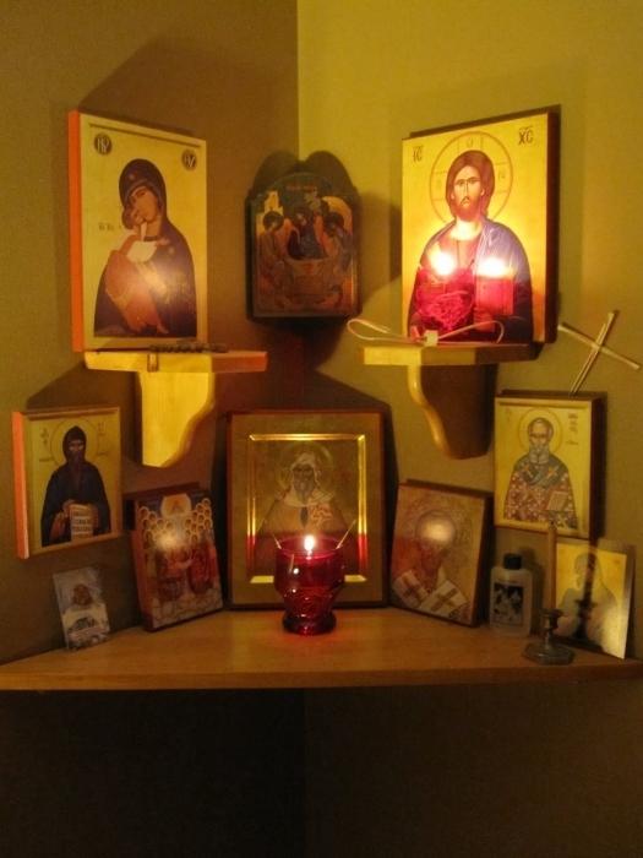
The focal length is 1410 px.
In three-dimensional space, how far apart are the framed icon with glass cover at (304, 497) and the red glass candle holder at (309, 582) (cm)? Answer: It's about 13 cm.
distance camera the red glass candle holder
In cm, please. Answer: That's 149 cm.
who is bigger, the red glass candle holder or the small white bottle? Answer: bigger is the red glass candle holder
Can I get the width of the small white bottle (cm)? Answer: 5 cm wide.
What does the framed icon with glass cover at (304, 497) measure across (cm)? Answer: I'd put it at 17 cm.
